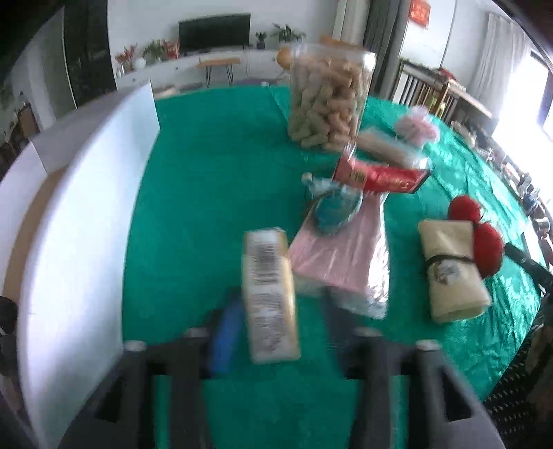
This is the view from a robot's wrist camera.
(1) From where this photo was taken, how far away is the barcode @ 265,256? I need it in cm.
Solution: 12.5
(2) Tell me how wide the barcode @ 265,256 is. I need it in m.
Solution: 0.014
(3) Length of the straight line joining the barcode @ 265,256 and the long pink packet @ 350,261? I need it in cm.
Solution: 8.5
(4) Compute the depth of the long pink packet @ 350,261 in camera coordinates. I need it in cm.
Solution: 17.5
